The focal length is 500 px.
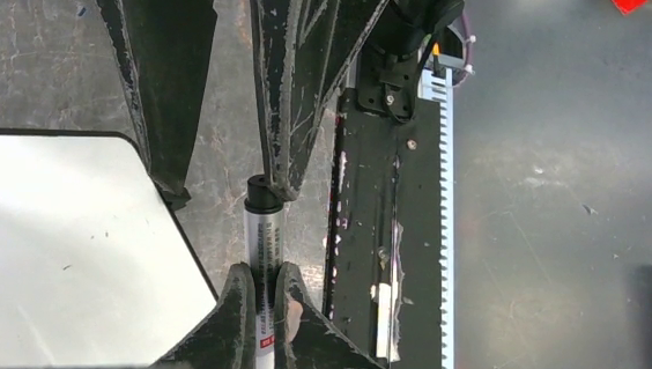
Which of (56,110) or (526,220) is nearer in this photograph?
(56,110)

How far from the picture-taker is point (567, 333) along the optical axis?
0.537 metres

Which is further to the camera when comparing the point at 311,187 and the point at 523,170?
the point at 523,170

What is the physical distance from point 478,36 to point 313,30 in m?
0.575

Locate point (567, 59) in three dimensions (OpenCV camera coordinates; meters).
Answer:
(0.305, -0.158, 0.681)

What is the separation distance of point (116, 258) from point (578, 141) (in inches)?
21.63

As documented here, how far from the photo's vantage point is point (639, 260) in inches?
23.71

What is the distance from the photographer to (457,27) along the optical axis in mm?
636

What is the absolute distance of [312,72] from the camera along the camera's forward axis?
124mm

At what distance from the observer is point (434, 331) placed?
1.604 ft

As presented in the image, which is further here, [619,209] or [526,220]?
[619,209]

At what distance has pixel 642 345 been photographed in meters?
0.562

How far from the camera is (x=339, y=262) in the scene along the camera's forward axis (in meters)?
0.486

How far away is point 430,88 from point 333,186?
0.176 m

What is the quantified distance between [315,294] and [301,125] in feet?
1.201

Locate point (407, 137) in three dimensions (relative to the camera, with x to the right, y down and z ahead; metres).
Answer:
(0.086, -0.051, 0.558)

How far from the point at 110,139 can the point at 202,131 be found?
0.099 m

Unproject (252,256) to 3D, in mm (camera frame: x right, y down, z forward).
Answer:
(-20, 19, 134)

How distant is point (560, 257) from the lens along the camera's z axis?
568mm

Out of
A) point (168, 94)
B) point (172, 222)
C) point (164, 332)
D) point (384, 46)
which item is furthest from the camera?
point (384, 46)

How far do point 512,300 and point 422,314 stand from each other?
106 millimetres

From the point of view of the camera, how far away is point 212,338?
87 mm

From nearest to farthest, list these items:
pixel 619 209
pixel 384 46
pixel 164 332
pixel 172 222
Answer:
pixel 164 332, pixel 172 222, pixel 384 46, pixel 619 209
